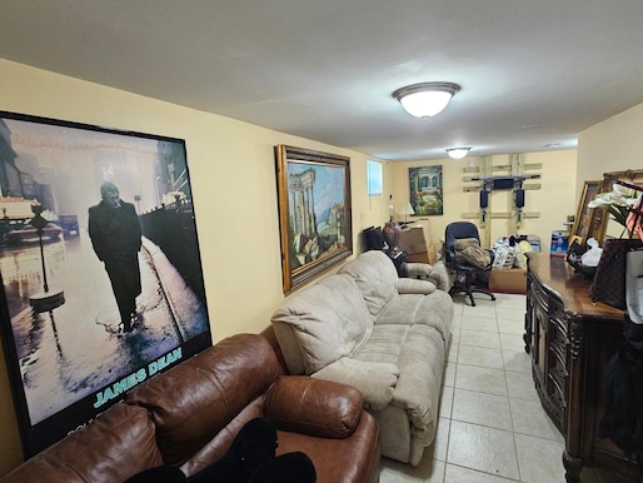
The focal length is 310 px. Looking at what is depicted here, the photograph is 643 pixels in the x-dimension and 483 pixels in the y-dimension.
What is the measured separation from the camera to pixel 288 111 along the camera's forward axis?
6.18 ft

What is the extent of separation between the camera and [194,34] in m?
0.93

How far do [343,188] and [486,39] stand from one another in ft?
8.43

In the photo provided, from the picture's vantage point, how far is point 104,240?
1.34m

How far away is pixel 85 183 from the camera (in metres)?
1.28

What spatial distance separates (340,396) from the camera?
166 centimetres

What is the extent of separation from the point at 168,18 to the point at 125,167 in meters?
0.79

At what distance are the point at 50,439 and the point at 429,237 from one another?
5.83m

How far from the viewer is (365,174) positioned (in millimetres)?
4601

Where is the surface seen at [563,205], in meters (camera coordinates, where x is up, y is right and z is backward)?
(0.64, 4.32, -5.28)

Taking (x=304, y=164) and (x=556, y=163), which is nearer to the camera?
(x=304, y=164)

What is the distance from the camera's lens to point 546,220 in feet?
17.8

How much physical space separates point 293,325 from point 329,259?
1.30 metres

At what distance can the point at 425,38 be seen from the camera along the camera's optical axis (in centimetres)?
98

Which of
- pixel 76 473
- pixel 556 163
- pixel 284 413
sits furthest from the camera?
pixel 556 163

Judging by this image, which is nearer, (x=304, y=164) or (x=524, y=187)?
(x=304, y=164)

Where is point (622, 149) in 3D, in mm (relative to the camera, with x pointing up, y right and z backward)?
(666, 2178, -2106)

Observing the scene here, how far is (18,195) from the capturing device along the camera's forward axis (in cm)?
110

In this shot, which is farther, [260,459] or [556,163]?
[556,163]

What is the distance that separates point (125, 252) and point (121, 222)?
13 centimetres

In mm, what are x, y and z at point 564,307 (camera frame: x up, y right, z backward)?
(-347, 1299, -1592)

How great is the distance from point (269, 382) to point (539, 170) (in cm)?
583

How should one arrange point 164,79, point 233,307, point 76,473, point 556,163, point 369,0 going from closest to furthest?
point 369,0 → point 76,473 → point 164,79 → point 233,307 → point 556,163
